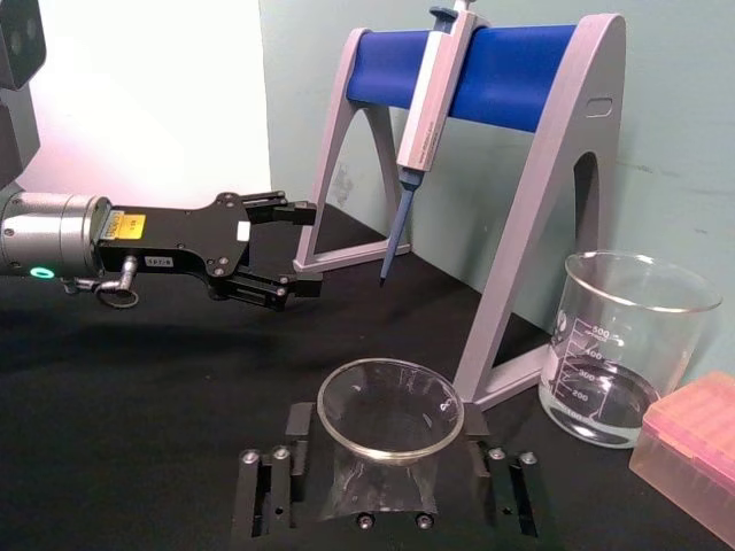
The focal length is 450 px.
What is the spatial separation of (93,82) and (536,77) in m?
0.844

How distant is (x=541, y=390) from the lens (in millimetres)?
353

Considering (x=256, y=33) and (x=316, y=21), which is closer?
(x=316, y=21)

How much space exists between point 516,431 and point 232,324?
27.5 cm

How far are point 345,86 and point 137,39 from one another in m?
0.586

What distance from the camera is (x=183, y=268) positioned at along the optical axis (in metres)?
0.314

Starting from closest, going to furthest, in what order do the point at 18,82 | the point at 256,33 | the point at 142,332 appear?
the point at 18,82 < the point at 142,332 < the point at 256,33

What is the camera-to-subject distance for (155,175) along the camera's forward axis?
0.948 metres

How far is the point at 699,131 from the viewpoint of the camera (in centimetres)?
31.1

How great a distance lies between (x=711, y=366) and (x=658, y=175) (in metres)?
0.149

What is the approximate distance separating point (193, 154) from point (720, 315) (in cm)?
94.5

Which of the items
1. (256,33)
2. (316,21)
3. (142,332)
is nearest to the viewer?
(142,332)

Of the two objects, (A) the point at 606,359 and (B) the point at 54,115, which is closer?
(A) the point at 606,359

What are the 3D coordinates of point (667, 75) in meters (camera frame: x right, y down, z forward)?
(0.217, -0.144, 0.320)

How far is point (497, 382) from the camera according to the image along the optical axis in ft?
1.181

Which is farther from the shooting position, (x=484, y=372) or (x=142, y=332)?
(x=142, y=332)

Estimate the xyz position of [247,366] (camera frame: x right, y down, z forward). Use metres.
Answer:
(-0.100, 0.078, 0.387)

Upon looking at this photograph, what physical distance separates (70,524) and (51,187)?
2.699ft

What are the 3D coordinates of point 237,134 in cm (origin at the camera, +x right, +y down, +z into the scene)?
(-28.2, -31.2, 99.8)

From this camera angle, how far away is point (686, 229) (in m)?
0.331

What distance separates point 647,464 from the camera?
0.958 ft

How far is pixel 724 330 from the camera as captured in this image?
32.4 cm

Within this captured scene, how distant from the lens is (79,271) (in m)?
0.296
